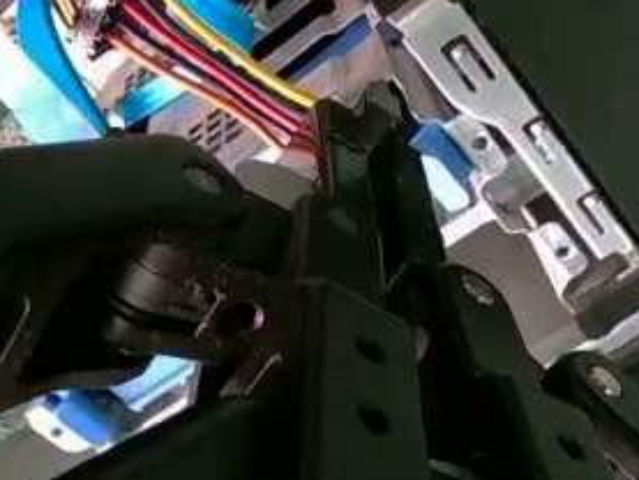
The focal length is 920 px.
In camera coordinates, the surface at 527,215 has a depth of 20.5 cm.
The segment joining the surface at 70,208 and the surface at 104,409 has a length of 13.6 cm.
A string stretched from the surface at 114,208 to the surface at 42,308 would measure 1.3 cm.
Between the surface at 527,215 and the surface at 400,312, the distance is 8.3 cm.
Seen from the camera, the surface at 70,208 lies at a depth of 9.5 cm.
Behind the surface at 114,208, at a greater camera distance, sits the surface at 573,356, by 2.4 cm.
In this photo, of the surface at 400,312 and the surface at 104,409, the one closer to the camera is the surface at 400,312.
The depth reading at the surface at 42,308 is 9.7 cm.
